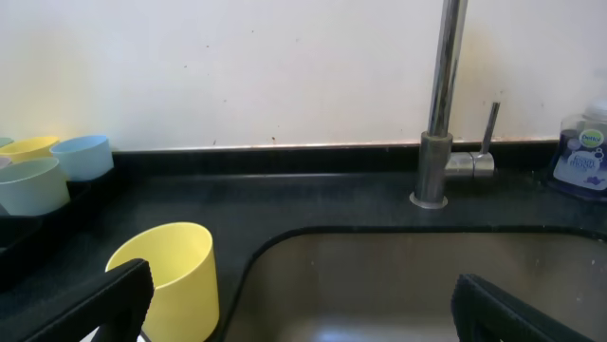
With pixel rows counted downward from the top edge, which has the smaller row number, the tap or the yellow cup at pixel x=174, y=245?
The tap
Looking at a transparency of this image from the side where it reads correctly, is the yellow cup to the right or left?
Left
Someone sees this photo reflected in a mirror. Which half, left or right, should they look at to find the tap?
Left
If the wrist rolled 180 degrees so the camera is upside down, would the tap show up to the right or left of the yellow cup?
Left
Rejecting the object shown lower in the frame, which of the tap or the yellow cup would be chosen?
The tap
